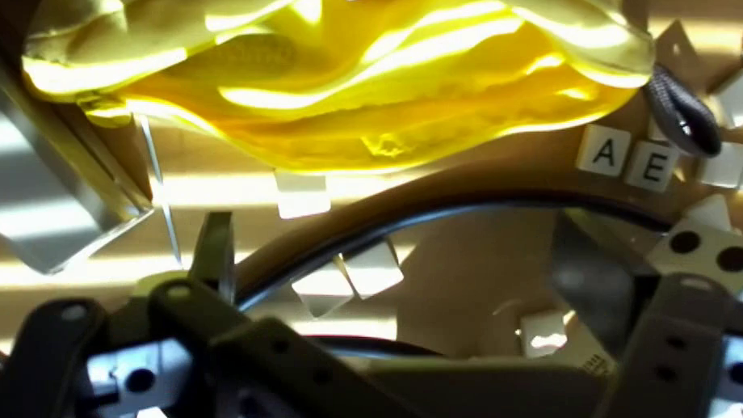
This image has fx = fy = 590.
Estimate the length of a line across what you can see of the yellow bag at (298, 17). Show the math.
Real size ≈ 17.2 cm
Opposite edges: (34, 17), (622, 17)
Apparent size = 622 − 34 = 588 px
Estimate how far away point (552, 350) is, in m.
0.244
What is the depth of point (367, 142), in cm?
21.1
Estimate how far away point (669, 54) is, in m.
0.234
